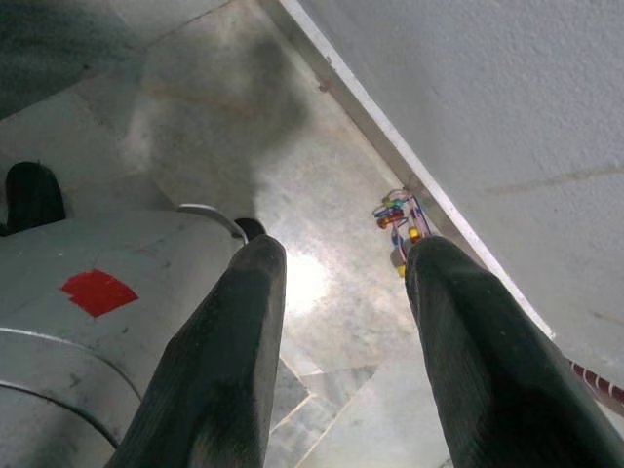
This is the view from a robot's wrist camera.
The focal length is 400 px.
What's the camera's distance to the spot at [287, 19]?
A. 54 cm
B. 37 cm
A
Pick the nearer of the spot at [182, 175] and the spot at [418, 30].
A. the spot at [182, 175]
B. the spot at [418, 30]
B
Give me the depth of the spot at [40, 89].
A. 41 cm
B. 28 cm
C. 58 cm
C
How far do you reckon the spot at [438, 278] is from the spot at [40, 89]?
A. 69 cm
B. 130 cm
A
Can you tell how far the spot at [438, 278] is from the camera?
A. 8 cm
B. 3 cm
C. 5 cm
A
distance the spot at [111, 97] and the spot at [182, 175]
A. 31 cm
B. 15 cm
B
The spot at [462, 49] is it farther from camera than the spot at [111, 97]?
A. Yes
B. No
B
